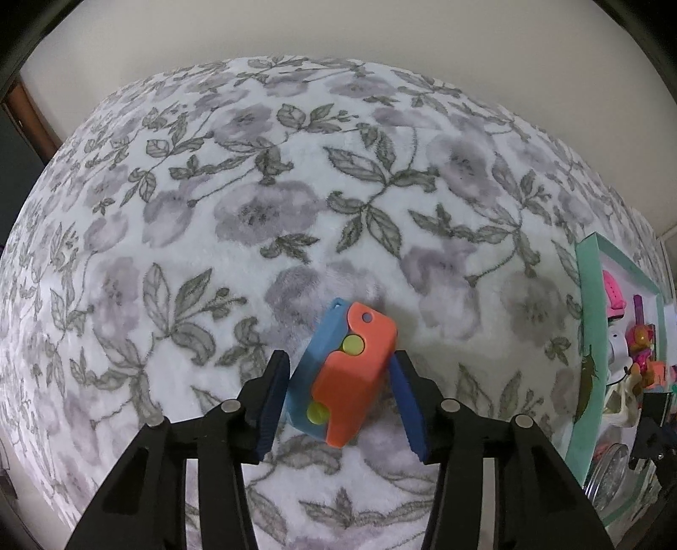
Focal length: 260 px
Does the camera see the point at (x=525, y=225) at a greater distance than the point at (x=450, y=310)?
Yes.
Does the camera see the point at (x=452, y=383) at a greater distance than the floral blanket at (x=254, y=212)?
No.
Does the camera see the point at (x=407, y=332) at a greater distance than the point at (x=234, y=166)?
No.
depth of the point at (x=329, y=314)
Reply in plain English.
Its depth is about 12.7 centimetres.
dist the point at (x=525, y=225) to the floral blanket at (x=254, y=212)? Reply in plain English.
I'd say 21.8 centimetres.
